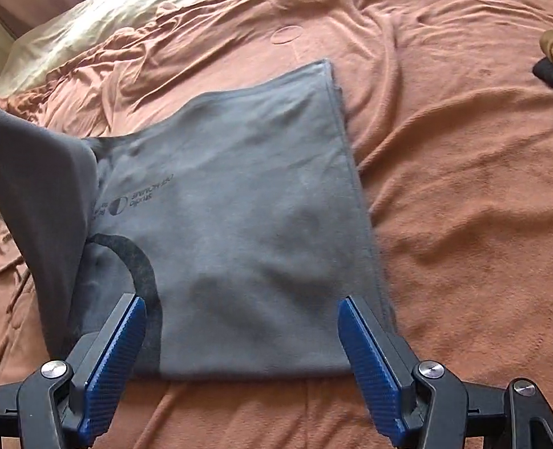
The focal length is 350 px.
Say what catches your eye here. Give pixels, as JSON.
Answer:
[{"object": "bedspread", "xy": [503, 197]}]

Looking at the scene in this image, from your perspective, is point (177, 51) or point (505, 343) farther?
point (177, 51)

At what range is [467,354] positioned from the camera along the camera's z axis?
0.736 feet

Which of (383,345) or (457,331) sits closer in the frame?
(383,345)

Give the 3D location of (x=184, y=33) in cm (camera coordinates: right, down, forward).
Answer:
(-17.2, -36.9, 61.8)

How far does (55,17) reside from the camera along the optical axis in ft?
4.048

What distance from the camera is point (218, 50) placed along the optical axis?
550 millimetres

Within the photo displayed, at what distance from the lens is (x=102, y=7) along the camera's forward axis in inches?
40.94

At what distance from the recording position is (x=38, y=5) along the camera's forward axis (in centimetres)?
118.5

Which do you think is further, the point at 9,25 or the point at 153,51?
the point at 9,25

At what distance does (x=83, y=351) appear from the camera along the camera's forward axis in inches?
3.52

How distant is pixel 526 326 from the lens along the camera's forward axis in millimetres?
217

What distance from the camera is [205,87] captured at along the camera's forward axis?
0.507 metres

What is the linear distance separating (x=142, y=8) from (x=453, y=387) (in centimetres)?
115.4

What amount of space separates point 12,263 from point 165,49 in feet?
1.619

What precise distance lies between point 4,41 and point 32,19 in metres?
0.223

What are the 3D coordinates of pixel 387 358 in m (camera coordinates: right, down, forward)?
(0.030, 0.035, 0.089)

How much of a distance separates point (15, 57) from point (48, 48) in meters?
0.230
